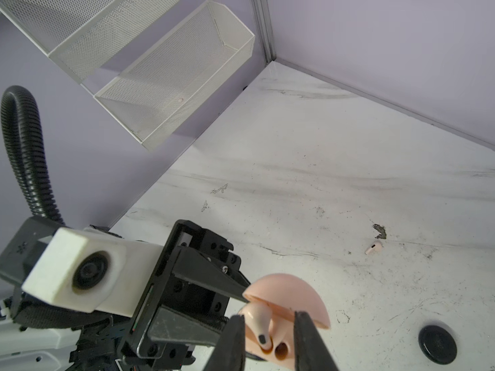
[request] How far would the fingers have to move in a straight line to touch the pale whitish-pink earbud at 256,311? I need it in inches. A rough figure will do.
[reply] 1 inch
